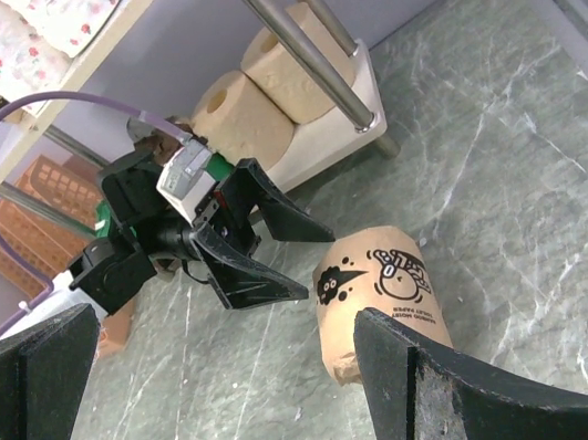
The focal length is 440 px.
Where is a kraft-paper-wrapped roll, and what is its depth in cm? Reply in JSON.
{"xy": [372, 268], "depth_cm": 39.0}
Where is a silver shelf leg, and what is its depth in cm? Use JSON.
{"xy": [281, 24], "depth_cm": 43.0}
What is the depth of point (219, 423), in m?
0.573
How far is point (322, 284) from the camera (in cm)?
42.9
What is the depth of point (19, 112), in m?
0.630
